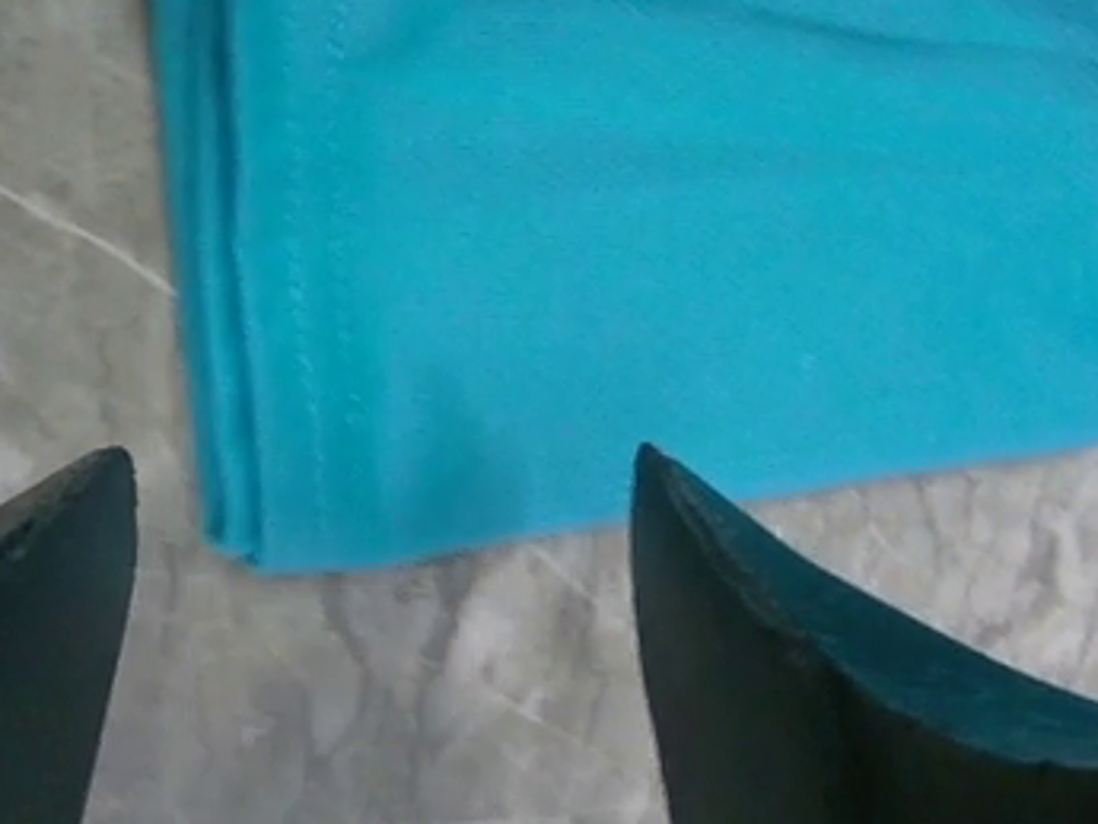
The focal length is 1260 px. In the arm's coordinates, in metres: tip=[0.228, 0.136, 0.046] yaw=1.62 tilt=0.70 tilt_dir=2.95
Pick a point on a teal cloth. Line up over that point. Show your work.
Teal cloth: pixel (800, 30)
Spot straight below the gripper: (339, 406)
Error right in the picture ≈ 0.070 m
Error up in the picture ≈ 0.054 m
Picture right, in the arm's axes = (cos(yaw), sin(yaw)) = (cos(1.62), sin(1.62)) = (-0.049, 0.999)
Picture up, in the arm's axes = (-sin(yaw), cos(yaw)) = (-0.999, -0.049)
Move = error right * picture right + error up * picture up = 0.070 * (-0.049, 0.999) + 0.054 * (-0.999, -0.049) = (-0.057, 0.067) m
Target = tip + move = (0.228, 0.136) + (-0.057, 0.067) = (0.171, 0.203) m
Distance to move = sqrt((-0.057)^2 + 0.067^2) = 0.088 m
Lined up already (within 0.02 m)? 0.088 >= 0.02, so no
